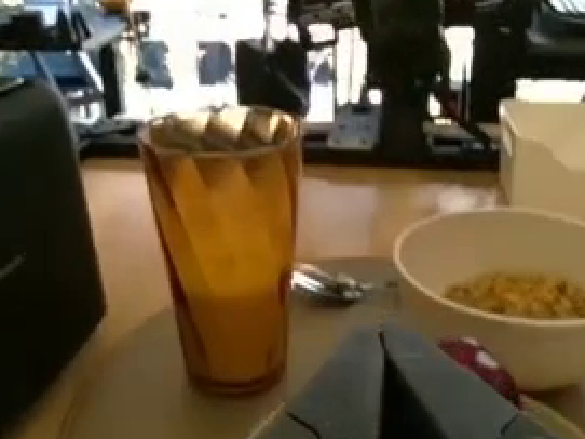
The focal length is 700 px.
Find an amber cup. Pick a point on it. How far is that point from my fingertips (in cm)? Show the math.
Where the fingertips would meet: at (373, 350), depth ~ 11.0 cm
Amber cup: at (219, 256), depth ~ 37.6 cm
Ahead = object depth - fingertip depth = 37.6 - 11.0 = 26.6 cm
Right of the fingertips ~ -5.8 cm
Down from the fingertips ~ -0.4 cm
Total distance = sqrt(ahead**2 + right**2 + down**2) = sqrt(26.6**2 + (-5.8)**2 + (-0.4)**2) = 27.2 cm
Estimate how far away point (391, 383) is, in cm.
8.6
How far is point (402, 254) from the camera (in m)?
0.449
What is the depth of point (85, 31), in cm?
205.7
